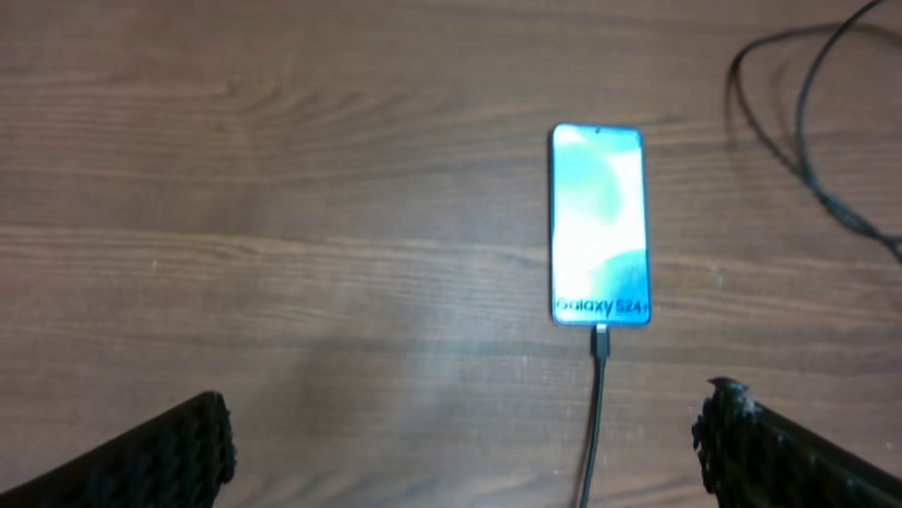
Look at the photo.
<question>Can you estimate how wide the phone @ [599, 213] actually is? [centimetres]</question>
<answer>I'd say 7.5cm.</answer>
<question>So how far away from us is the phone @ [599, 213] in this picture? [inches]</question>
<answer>I'd estimate 13.8in.</answer>
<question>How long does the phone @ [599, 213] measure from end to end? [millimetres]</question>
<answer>close to 156mm</answer>
